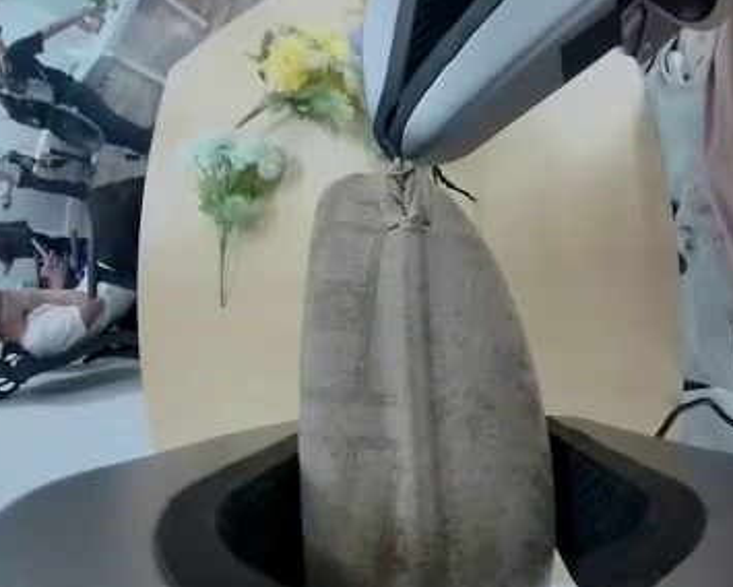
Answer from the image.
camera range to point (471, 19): 0.060 m.
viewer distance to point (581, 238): 0.255 m.
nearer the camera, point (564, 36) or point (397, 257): Point (564, 36).
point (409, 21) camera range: 0.072 m.
